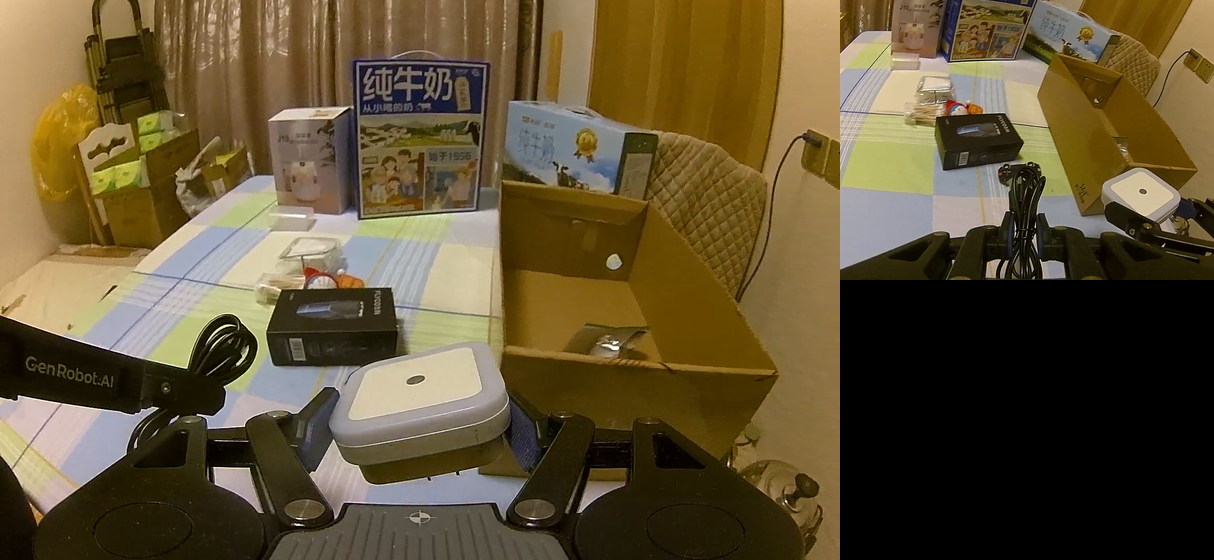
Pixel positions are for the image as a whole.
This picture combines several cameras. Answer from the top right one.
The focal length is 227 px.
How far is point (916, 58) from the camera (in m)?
0.46
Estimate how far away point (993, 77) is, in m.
0.54
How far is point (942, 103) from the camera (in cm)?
39.8
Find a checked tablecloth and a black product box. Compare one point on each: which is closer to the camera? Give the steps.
Checked tablecloth: at (881, 159), depth ≈ 29.5 cm
Black product box: at (978, 141), depth ≈ 32.5 cm
Depths: 29.5 < 32.5
Answer: checked tablecloth
